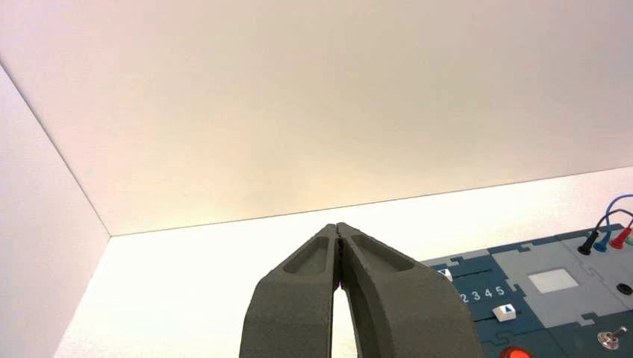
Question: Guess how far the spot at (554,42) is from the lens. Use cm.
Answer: 49.1

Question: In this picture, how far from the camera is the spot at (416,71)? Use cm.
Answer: 48.7

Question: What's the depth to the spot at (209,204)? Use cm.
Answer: 58.2

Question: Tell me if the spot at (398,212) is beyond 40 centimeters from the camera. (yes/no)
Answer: yes

